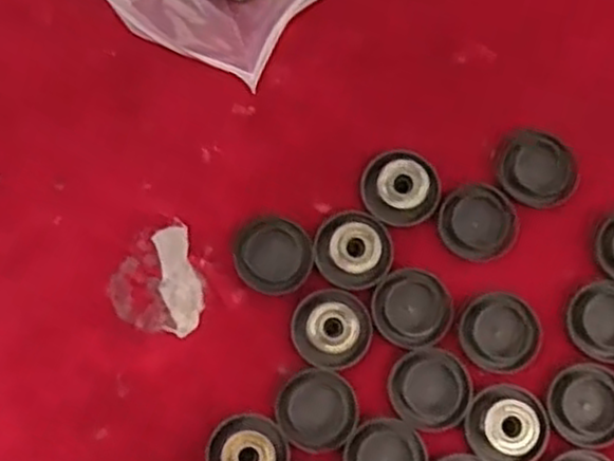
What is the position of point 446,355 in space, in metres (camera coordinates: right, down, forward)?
(0.057, 0.052, 0.340)

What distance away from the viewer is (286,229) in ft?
1.14

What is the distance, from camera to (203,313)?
0.34 metres

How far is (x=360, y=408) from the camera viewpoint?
33.2 centimetres

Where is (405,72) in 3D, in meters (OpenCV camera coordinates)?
(0.044, -0.071, 0.368)

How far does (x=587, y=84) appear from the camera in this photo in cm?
38.0

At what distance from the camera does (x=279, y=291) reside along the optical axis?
1.127 ft

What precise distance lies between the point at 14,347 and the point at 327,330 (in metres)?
0.14

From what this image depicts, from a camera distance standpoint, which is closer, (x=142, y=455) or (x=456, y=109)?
(x=142, y=455)

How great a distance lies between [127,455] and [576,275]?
203 mm

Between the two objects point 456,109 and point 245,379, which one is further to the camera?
point 456,109

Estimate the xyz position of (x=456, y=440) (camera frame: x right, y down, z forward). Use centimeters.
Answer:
(6.0, 8.6, 33.4)

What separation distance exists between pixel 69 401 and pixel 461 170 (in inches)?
7.85

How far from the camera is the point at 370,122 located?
364 millimetres

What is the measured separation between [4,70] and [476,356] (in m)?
0.24

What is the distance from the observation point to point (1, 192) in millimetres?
343

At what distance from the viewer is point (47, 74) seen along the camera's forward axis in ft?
1.19

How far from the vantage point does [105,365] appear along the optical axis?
1.095 ft

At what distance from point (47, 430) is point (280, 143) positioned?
0.16 m

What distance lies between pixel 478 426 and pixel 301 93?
16.2cm
